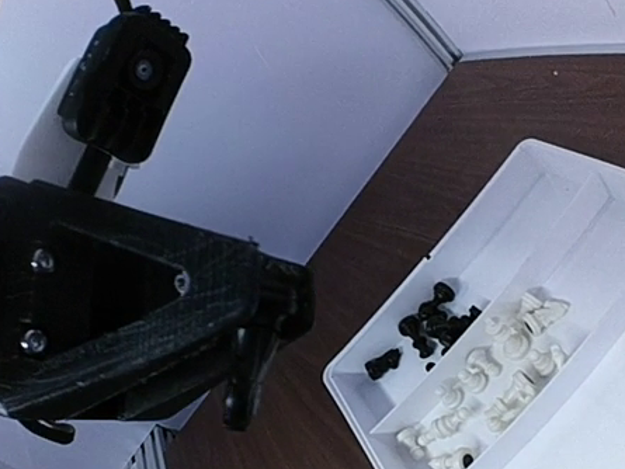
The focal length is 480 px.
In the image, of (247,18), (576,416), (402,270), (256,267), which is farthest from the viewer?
(247,18)

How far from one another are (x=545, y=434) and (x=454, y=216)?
24.6cm

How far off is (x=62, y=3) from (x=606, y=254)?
2.017 feet

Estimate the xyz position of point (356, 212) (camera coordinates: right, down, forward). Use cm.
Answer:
(5.5, -2.8, 60.4)

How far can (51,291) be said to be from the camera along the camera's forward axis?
0.370 feet

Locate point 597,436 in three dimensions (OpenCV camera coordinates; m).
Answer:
(0.170, 0.117, 0.230)

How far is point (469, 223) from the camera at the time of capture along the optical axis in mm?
384

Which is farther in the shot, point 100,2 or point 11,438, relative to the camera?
point 11,438

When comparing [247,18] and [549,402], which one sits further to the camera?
[247,18]

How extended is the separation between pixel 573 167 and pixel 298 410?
0.341 meters

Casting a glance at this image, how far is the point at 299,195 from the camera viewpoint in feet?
2.136

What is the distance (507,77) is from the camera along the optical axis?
0.524m

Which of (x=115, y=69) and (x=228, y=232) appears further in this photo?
(x=228, y=232)

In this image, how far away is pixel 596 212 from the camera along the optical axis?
0.321m

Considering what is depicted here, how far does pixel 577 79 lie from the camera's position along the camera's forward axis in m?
0.427

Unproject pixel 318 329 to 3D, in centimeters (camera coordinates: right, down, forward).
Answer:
(0.6, 10.4, 51.6)

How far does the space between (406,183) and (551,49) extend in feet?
0.812

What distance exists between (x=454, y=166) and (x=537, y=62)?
6.67 inches

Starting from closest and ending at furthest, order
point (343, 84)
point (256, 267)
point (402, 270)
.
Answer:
point (256, 267) → point (402, 270) → point (343, 84)

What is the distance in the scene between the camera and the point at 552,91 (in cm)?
44.7

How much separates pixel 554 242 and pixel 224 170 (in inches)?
16.33

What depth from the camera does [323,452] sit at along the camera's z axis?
39.3cm

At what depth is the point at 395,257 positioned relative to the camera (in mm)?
490
